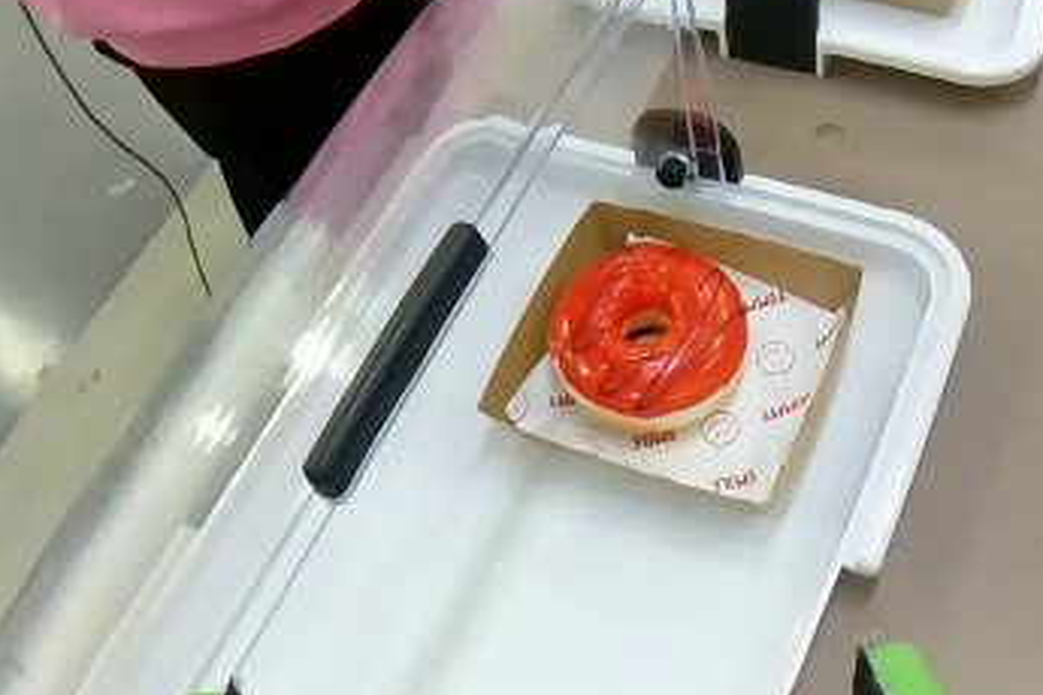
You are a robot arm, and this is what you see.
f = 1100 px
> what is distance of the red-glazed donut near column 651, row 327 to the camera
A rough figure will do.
About 53 cm.
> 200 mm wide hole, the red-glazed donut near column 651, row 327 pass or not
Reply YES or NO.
YES.
